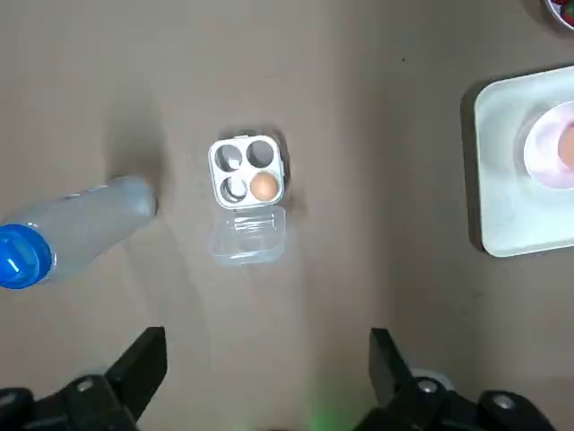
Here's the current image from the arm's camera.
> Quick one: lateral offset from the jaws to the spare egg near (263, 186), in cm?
3.3 centimetres left, approximately.
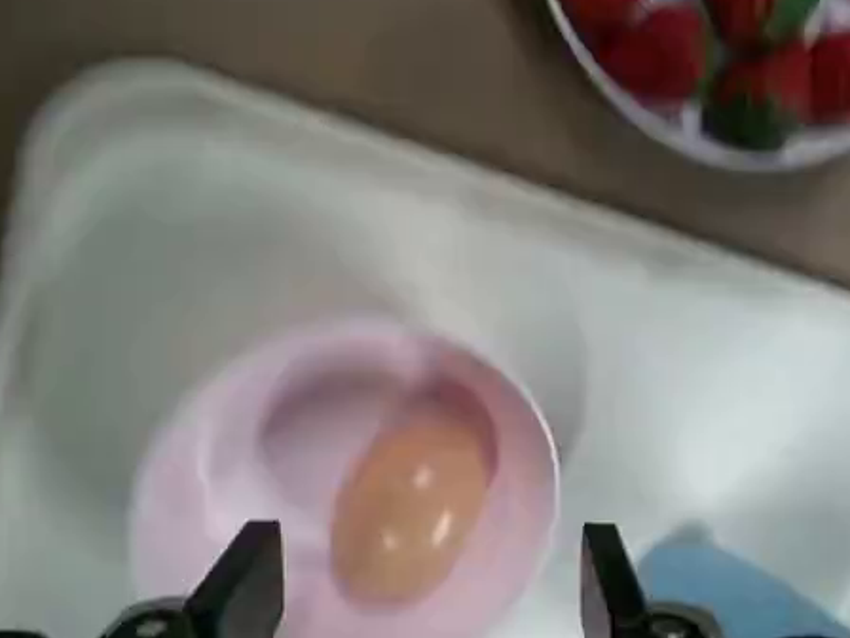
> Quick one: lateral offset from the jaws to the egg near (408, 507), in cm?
1.1 centimetres left, approximately.
